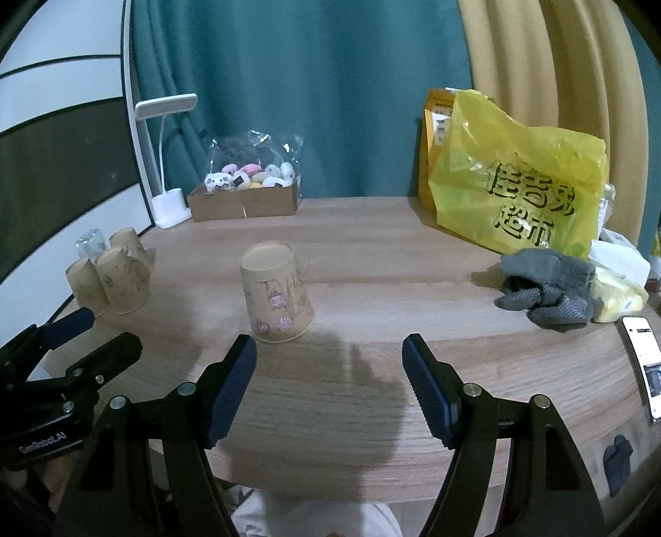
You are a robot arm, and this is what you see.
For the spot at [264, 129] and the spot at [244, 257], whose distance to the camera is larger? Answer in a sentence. Comparing the spot at [244, 257] and the spot at [264, 129], the more distant object is the spot at [264, 129].
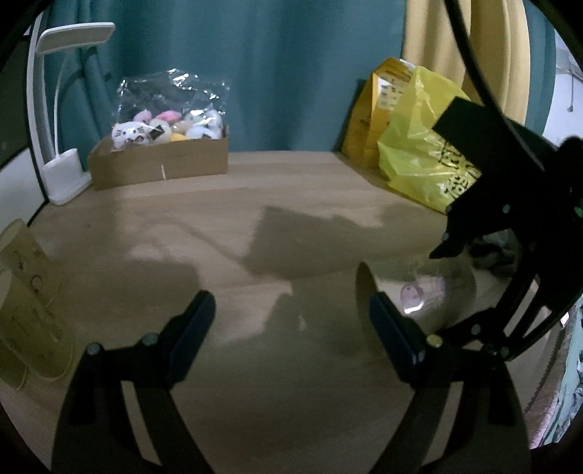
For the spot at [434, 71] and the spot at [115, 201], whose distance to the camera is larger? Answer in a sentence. Comparing the spot at [115, 201] and the spot at [434, 71], the more distant object is the spot at [434, 71].
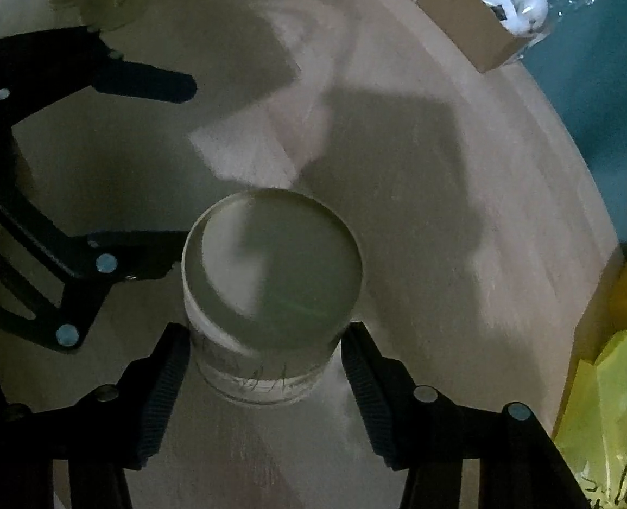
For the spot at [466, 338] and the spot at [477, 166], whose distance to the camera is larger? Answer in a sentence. Comparing the spot at [477, 166] and the spot at [466, 338], the more distant object is the spot at [477, 166].
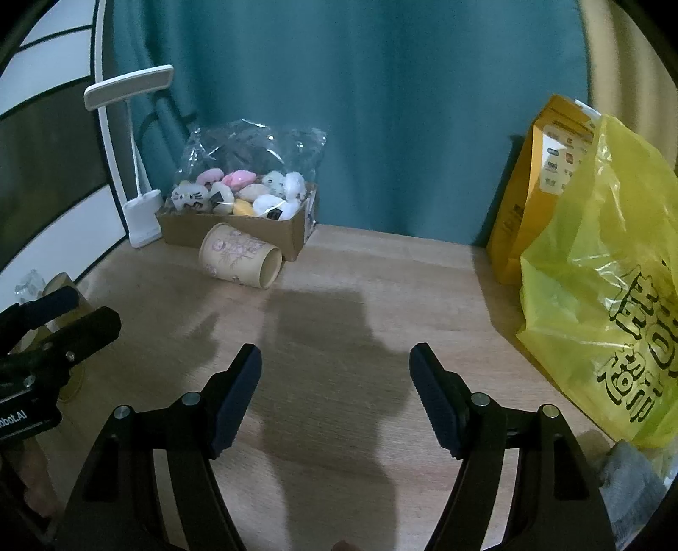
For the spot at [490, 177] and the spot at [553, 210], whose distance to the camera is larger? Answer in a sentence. Comparing the spot at [553, 210] and the spot at [490, 177], the more distant object is the spot at [490, 177].
